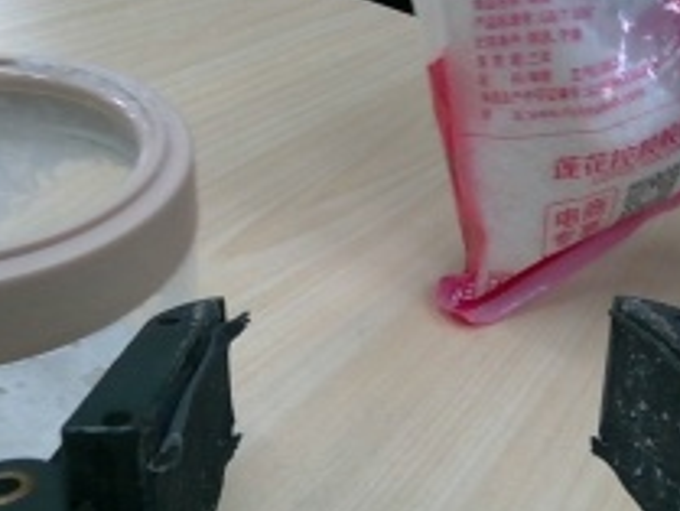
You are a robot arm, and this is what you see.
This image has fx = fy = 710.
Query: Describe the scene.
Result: Two dark gripper fingers reach in over a pale wood-grain surface. A clear container with a pinkish-beige rim is at the left, and a plastic bag of white contents with Chinese text stands at the upper right.
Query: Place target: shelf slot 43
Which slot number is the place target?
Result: The place target is shelf slot 43.
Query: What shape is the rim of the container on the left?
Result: The rim of the container on the left is round.
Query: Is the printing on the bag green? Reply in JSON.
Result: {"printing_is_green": false, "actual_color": "red or pink"}
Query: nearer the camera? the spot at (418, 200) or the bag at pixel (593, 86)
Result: the bag at pixel (593, 86)
